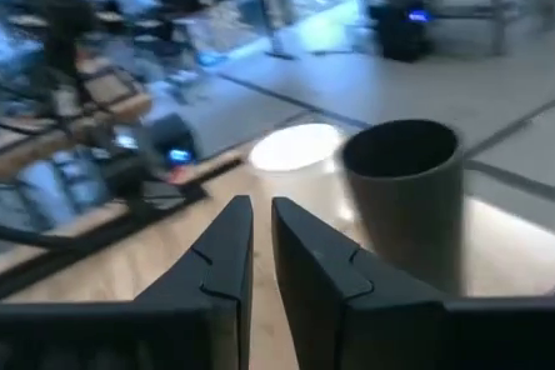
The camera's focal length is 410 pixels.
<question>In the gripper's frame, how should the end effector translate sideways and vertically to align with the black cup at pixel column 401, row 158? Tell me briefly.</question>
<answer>It's 107mm right and 52mm down.</answer>
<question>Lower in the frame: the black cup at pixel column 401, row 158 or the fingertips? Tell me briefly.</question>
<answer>In the frame, the fingertips appear lower than the black cup at pixel column 401, row 158.</answer>
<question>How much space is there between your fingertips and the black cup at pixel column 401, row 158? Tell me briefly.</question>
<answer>Roughly 205mm.</answer>
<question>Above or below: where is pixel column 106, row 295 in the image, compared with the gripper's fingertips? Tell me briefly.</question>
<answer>Pixel column 106, row 295 appears below the gripper's fingertips in the image.</answer>
